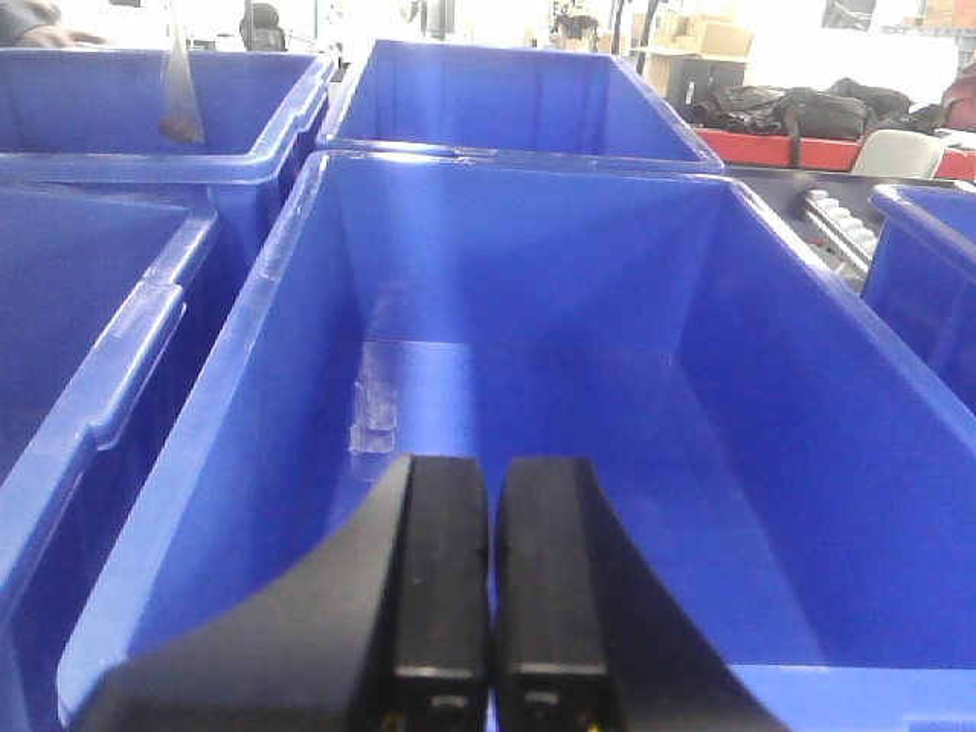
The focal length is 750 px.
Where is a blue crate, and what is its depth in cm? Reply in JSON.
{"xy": [529, 105], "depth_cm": 105.1}
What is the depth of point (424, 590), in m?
0.09
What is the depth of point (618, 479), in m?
0.54
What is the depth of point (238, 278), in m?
0.53
